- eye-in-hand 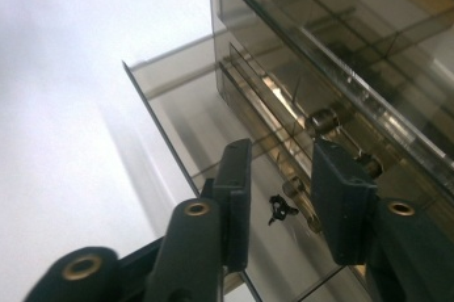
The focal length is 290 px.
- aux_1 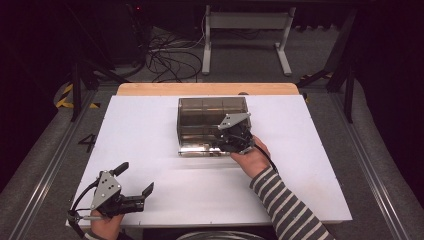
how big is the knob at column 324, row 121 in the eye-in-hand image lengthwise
Around 14 mm.

